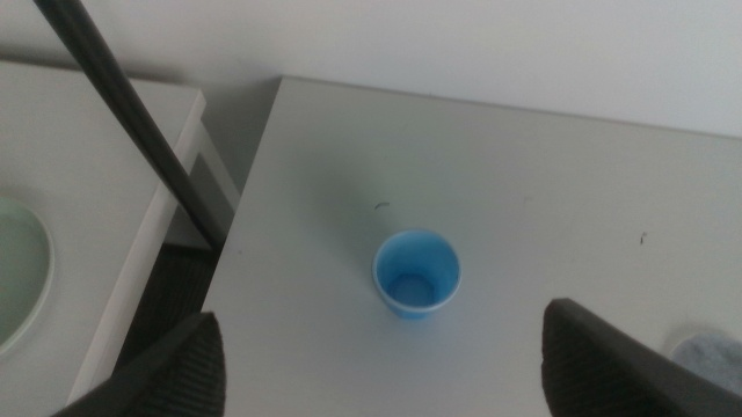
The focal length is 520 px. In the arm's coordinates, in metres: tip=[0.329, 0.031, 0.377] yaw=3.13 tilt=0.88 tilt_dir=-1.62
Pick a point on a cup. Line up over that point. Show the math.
Cup: pixel (416, 275)
Spot straight below the gripper: below the image
Error right in the image ~ 0.054 m
Error up in the image ~ 0.162 m
Image right, in the arm's axes = (cos(yaw), sin(yaw)) = (cos(3.13), sin(3.13)) = (-1.000, 0.012)
Image up, in the arm's axes = (-sin(yaw), cos(yaw)) = (-0.012, -1.000)
Move = error right * image right + error up * image up = 0.054 * (-1.000, 0.012) + 0.162 * (-0.012, -1.000) = (-0.056, -0.161) m
Goal = tip + move = (0.329, 0.031) + (-0.056, -0.161) = (0.273, -0.130) m
Length of the move = sqrt((-0.056)**2 + (-0.161)**2) = 0.170 m
Lined up already (within 0.02 m)? 0.170 >= 0.02, so no
